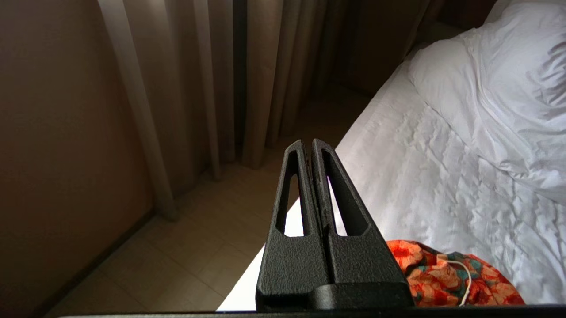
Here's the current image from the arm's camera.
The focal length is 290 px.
<question>Pick the farther one: the spot at pixel (327, 77) or the spot at pixel (495, 204).</question>
<answer>the spot at pixel (327, 77)</answer>
<question>For my depth test, please say which of the spot at pixel (101, 259) and the spot at pixel (32, 282) is the farther object.</question>
<answer>the spot at pixel (101, 259)</answer>
<question>In this picture, how far from the camera is the spot at pixel (79, 297) in mm?</question>
<answer>1139 mm</answer>
<question>Range to the spot at pixel (299, 17) in mm?</question>
<answer>1153 mm</answer>
<question>does the spot at pixel (347, 40) sit further than 1100 mm away from the lens
True or false?</question>
<answer>true</answer>
